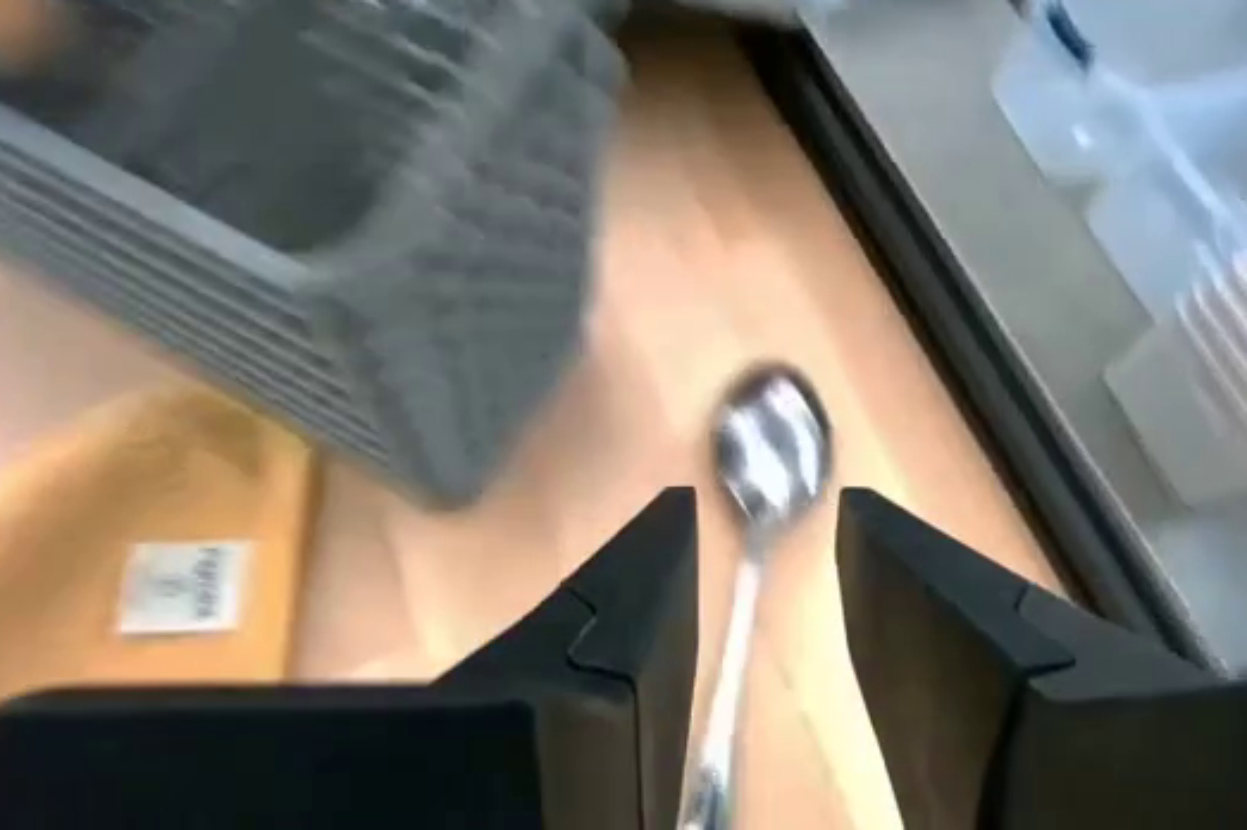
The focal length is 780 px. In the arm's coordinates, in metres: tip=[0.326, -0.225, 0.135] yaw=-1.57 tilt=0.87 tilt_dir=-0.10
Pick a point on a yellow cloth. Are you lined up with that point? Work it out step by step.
Yellow cloth: pixel (172, 468)
Going straight down, the gripper lands at: (671, 680)
Error right in the image: about -0.146 m
Error up in the image: about 0.051 m
Image right, in the arm's axes = (cos(yaw), sin(yaw)) = (cos(-1.57), sin(-1.57)) = (0.001, -1.000)
Image up, in the arm's axes = (-sin(yaw), cos(yaw)) = (1.000, 0.001)
Move = error right * image right + error up * image up = -0.146 * (0.001, -1.000) + 0.051 * (1.000, 0.001) = (0.051, 0.146) m
Goal = tip + move = (0.326, -0.225) + (0.051, 0.146) = (0.377, -0.079) m
Distance to move = sqrt(0.051^2 + 0.146^2) = 0.155 m
Lined up (within 0.02 m)? 0.155 >= 0.02, so no
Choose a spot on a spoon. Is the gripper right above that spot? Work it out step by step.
Spoon: pixel (771, 416)
Going straight down, the gripper lands at: (671, 680)
Error right in the image: about 0.031 m
Error up in the image: about 0.085 m
Image right, in the arm's axes = (cos(yaw), sin(yaw)) = (cos(-1.57), sin(-1.57)) = (0.001, -1.000)
Image up, in the arm's axes = (-sin(yaw), cos(yaw)) = (1.000, 0.001)
Move = error right * image right + error up * image up = 0.031 * (0.001, -1.000) + 0.085 * (1.000, 0.001) = (0.085, -0.031) m
Goal = tip + move = (0.326, -0.225) + (0.085, -0.031) = (0.411, -0.256) m
Distance to move = sqrt(0.085^2 + (-0.031)^2) = 0.090 m
Lined up (within 0.02 m)? 0.090 >= 0.02, so no
